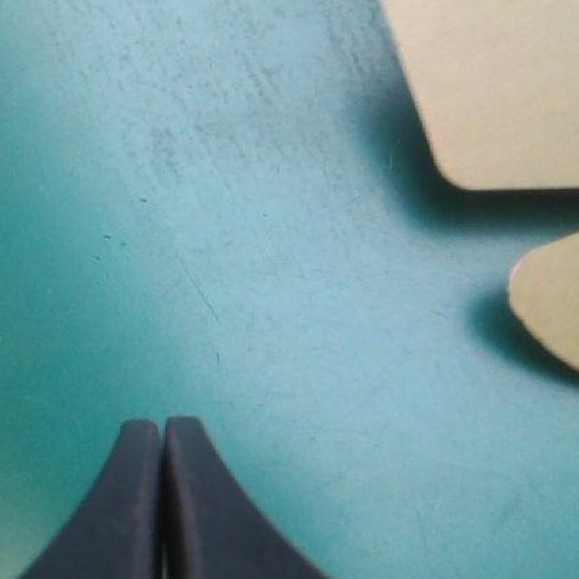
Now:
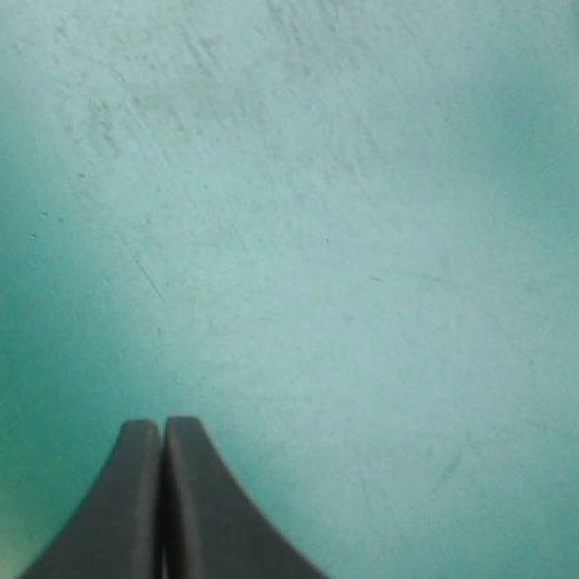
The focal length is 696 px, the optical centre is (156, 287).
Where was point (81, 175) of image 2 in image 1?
[143, 201]
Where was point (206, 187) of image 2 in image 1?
[267, 215]
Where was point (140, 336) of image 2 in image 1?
[198, 361]
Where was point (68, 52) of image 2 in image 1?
[133, 80]
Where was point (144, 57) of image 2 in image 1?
[208, 85]
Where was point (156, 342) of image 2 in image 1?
[213, 368]
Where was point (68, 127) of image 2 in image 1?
[132, 153]
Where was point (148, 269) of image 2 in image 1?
[207, 295]
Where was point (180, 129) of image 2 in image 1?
[241, 157]
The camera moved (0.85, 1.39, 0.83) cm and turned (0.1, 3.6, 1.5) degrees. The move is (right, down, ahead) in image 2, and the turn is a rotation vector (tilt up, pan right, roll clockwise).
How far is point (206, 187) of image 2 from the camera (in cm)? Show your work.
Match in image 1: (267, 215)
Lens distortion: small
Corrected for the turn = (267, 215) rotated by (-0.1, -3.6, -1.5) degrees = (221, 215)
Disparity in y = 215 - 187 = 28 px
Pixels from centre = 215 - 287 = -72 px
Depth = (focal length × move down - pixels from centre × move ahead) / disparity = (696 × 1.39 - (-72) × 0.83) / 28 = (967.44 - (-59.76)) / 28 = 1027.2 / 28 = 36.7 cm
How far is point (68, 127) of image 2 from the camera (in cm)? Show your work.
Match in image 1: (132, 153)
Lens distortion: small
Corrected for the turn = (132, 153) rotated by (-0.1, -3.6, -1.5) degrees = (85, 155)
Disparity in y = 155 - 127 = 28 px
Pixels from centre = 155 - 287 = -132 px
Depth = (focal length × move down - pixels from centre × move ahead) / disparity = (696 × 1.39 - (-132) × 0.83) / 28 = (967.44 - (-109.56)) / 28 = 1077 / 28 = 38.5 cm
